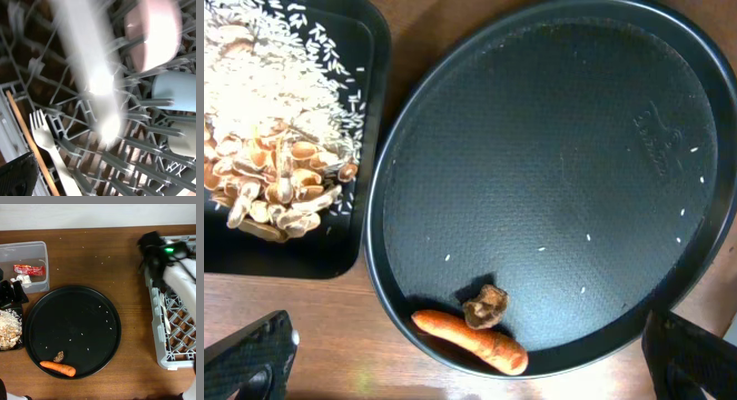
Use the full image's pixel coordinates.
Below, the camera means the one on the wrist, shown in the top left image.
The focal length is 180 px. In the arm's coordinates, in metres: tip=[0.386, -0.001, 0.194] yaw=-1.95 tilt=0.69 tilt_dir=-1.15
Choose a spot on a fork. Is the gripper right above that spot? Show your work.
Fork: at (49, 144)
Spot straight below the gripper: (56, 126)
Error right in the image ≈ -0.011 m
Error up in the image ≈ -0.023 m
Image right, in the arm's axes = (cos(yaw), sin(yaw)) = (cos(-1.95), sin(-1.95)) = (-0.370, -0.929)
Image up, in the arm's axes = (-sin(yaw), cos(yaw)) = (0.929, -0.370)
Move = error right × image right + error up × image up = -0.011 × (-0.370, -0.929) + (-0.023) × (0.929, -0.370) = (-0.017, 0.019) m
Goal = tip + move = (0.386, -0.001) + (-0.017, 0.019) = (0.369, 0.018) m
Length of the move = √((-0.017)² + 0.019²) = 0.025 m
Lined up (within 0.02 m)? 0.025 ≥ 0.02, so no
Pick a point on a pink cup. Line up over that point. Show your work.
Pink cup: at (154, 30)
Spot straight below the gripper: (56, 126)
Error right in the image ≈ 0.091 m
Error up in the image ≈ 0.121 m
Image right, in the arm's axes = (cos(yaw), sin(yaw)) = (cos(-1.95), sin(-1.95)) = (-0.370, -0.929)
Image up, in the arm's axes = (-sin(yaw), cos(yaw)) = (0.929, -0.370)
Move = error right × image right + error up × image up = 0.091 × (-0.370, -0.929) + 0.121 × (0.929, -0.370) = (0.079, -0.129) m
Goal = tip + move = (0.386, -0.001) + (0.079, -0.129) = (0.465, -0.130) m
Length of the move = √(0.079² + (-0.129)²) = 0.151 m
Lined up to begin with (within 0.02 m)? 0.151 ≥ 0.02, so no
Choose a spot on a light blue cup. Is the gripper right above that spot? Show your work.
Light blue cup: at (183, 93)
Spot straight below the gripper: (56, 126)
Error right in the image ≈ 0.181 m
Error up in the image ≈ 0.051 m
Image right, in the arm's axes = (cos(yaw), sin(yaw)) = (cos(-1.95), sin(-1.95)) = (-0.370, -0.929)
Image up, in the arm's axes = (-sin(yaw), cos(yaw)) = (0.929, -0.370)
Move = error right × image right + error up × image up = 0.181 × (-0.370, -0.929) + 0.051 × (0.929, -0.370) = (-0.020, -0.187) m
Goal = tip + move = (0.386, -0.001) + (-0.020, -0.187) = (0.366, -0.188) m
Length of the move = √((-0.020)² + (-0.187)²) = 0.188 m
Lined up (within 0.02 m)? 0.188 ≥ 0.02, so no
